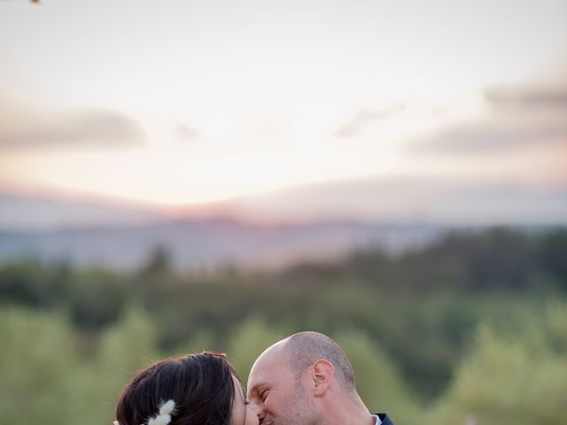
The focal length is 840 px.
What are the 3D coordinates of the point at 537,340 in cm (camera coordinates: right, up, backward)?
(518, -261, -1709)

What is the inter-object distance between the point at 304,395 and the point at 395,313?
51.3 feet

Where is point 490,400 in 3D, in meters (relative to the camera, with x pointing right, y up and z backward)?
(3.84, -3.49, -15.52)

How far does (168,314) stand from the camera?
17.9 metres

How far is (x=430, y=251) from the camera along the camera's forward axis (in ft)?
60.4

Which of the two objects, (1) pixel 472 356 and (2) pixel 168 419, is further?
(1) pixel 472 356

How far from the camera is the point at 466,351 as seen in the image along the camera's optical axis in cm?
1700

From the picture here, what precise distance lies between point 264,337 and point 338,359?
1421 cm

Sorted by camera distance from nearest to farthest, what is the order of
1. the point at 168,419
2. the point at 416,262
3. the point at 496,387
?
the point at 168,419 → the point at 496,387 → the point at 416,262

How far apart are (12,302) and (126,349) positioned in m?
2.65

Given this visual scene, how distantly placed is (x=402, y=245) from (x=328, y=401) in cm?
1538

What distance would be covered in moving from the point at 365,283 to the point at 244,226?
3358 mm

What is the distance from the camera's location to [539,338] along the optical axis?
56.3 ft

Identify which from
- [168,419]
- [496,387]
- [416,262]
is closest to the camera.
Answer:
[168,419]

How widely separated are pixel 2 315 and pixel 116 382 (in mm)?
2716

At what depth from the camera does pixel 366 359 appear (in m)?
16.6

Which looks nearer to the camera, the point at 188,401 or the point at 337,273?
the point at 188,401

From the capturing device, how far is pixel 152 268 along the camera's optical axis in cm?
1870

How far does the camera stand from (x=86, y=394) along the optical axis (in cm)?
1614

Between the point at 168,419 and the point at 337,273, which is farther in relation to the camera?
the point at 337,273

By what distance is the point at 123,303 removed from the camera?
18.1 metres

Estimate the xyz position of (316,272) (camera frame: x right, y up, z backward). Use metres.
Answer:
(0.72, -1.30, -18.19)

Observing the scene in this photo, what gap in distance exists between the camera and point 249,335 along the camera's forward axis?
55.8 ft
